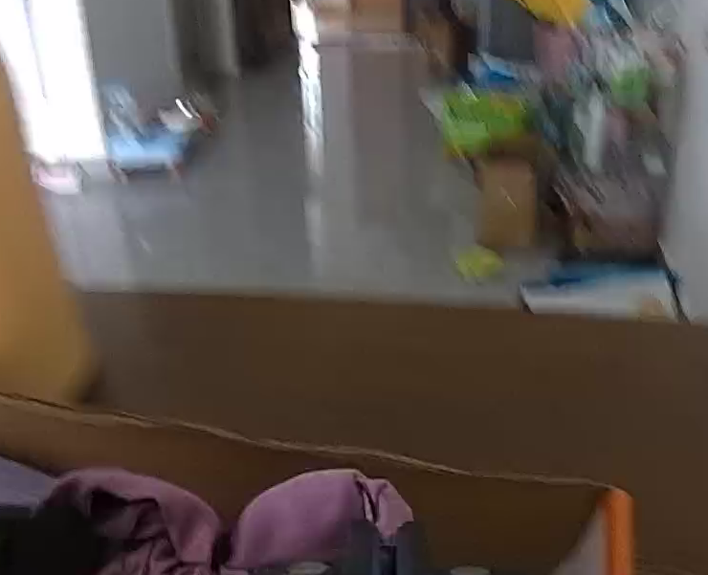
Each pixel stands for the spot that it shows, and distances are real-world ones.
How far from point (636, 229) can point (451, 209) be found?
0.697m

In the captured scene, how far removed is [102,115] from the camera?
2629 millimetres

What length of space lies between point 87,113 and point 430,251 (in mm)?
1446

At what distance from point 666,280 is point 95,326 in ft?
3.950

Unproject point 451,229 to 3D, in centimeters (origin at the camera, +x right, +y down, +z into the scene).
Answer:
(30.4, -18.6, 223.4)

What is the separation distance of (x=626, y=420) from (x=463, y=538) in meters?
0.144

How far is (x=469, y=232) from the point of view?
7.221 feet

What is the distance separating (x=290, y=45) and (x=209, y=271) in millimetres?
2569

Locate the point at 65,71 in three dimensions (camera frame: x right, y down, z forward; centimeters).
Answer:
(-109.4, -84.3, 247.3)

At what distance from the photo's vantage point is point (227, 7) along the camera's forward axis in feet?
11.860

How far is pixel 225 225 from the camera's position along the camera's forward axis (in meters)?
2.365

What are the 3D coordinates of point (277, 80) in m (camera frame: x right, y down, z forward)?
(-0.415, -1.126, 3.747)

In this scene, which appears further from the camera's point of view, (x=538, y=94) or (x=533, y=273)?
(x=538, y=94)

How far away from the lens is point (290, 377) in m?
0.386

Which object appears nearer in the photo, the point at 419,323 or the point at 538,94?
the point at 419,323

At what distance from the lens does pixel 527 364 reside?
1.278 feet

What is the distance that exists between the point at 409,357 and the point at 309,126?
111.06 inches

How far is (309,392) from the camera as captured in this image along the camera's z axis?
376mm

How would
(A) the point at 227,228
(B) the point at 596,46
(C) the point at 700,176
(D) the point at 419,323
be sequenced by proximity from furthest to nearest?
(A) the point at 227,228 → (B) the point at 596,46 → (C) the point at 700,176 → (D) the point at 419,323

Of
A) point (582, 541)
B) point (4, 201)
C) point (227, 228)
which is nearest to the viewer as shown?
point (582, 541)

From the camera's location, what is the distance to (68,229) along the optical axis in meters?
2.420

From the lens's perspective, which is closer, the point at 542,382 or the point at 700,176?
the point at 542,382

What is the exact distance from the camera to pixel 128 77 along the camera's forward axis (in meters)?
2.791
